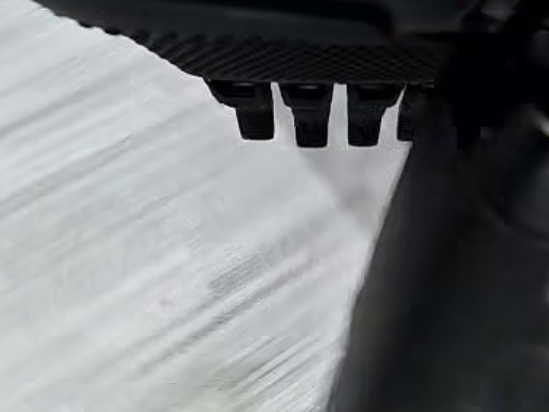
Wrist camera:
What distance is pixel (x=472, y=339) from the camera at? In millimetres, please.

approx. 61mm

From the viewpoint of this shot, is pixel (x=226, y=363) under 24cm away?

no

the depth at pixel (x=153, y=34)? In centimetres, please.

approx. 7cm

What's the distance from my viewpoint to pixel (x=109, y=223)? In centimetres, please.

approx. 69cm

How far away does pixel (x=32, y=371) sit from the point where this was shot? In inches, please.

approx. 24in

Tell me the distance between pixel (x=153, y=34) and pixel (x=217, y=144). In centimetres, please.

approx. 67cm

